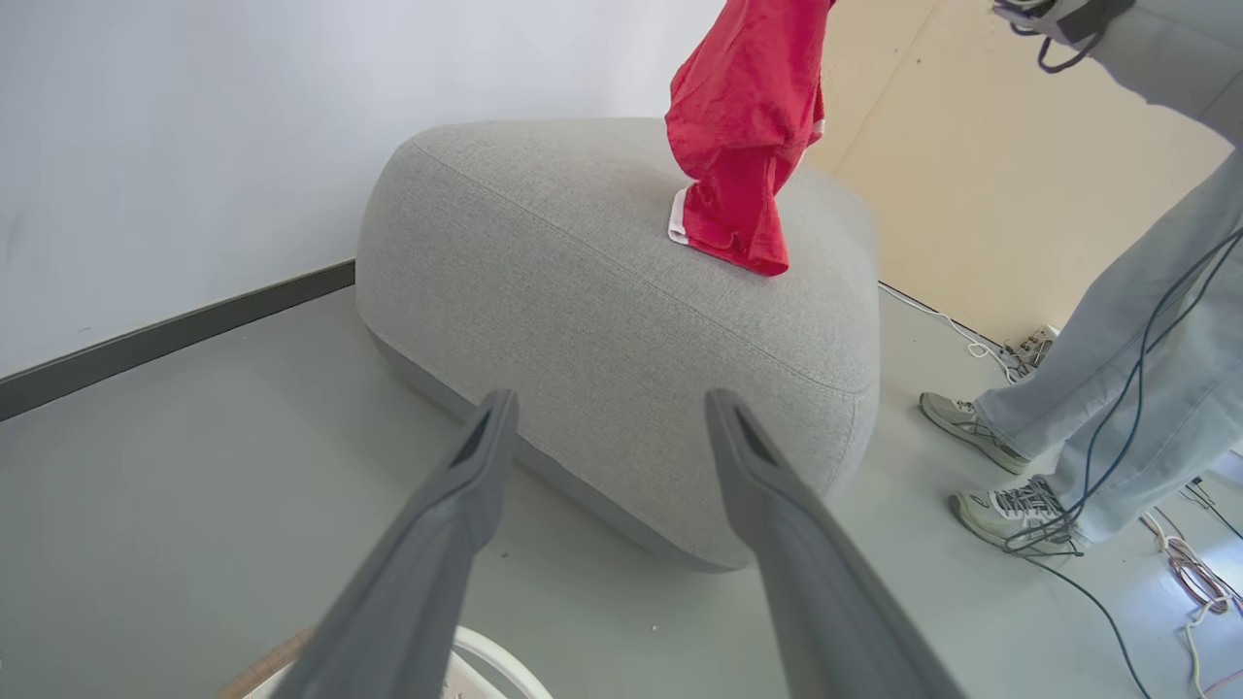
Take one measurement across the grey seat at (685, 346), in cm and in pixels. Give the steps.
Real size ≈ 51.6 cm
Endpoints: (358, 238), (877, 410)
Size in pixels = √((877 - 358)² + (410 - 238)²) = 547 px
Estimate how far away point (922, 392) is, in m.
1.169
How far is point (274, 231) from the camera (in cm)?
59.1
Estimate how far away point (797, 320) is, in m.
0.397
